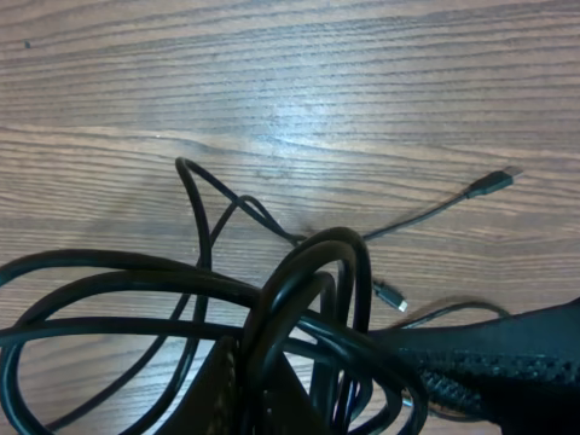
farther object (the surface at [442, 96] | the surface at [33, 52]):
the surface at [442, 96]
farther object (the surface at [9, 145] | the surface at [441, 348]):
the surface at [9, 145]
Distance (the surface at [307, 70], the surface at [441, 348]):
0.254m
depth of the surface at [307, 70]:
0.306m
